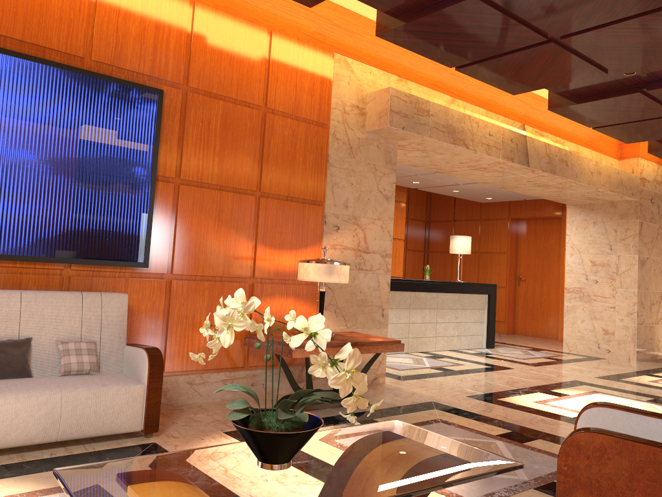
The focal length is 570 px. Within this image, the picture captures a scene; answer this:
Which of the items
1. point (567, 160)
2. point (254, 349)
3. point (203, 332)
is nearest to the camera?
point (203, 332)

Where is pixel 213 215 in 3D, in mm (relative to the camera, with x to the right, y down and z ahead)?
(-1026, -91, 5008)

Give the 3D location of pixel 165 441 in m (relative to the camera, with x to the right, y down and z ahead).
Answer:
(-1.11, 1.44, 3.82)

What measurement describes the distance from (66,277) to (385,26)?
3296mm

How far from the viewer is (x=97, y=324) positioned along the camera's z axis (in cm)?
406

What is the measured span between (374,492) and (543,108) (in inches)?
309

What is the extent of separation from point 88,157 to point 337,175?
2.53 metres

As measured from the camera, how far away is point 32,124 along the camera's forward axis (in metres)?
4.05

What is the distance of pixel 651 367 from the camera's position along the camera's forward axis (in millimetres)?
9046

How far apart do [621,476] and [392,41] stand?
3.95 m

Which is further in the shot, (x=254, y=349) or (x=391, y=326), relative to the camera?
(x=391, y=326)

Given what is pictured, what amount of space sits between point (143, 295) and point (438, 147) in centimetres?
385

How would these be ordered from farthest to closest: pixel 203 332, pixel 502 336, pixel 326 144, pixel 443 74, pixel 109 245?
pixel 502 336 > pixel 443 74 > pixel 326 144 > pixel 109 245 > pixel 203 332

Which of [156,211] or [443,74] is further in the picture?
[443,74]

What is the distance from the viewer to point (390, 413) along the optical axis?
495 centimetres

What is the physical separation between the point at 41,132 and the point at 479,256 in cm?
1140

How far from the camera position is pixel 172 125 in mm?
4786

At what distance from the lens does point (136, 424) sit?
12.4 ft

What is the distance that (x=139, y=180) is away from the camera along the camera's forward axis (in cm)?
454

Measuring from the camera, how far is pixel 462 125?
6.78 metres

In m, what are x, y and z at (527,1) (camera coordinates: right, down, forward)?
(1.47, -1.67, 4.27)

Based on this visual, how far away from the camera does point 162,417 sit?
173 inches

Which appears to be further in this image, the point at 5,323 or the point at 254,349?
the point at 254,349
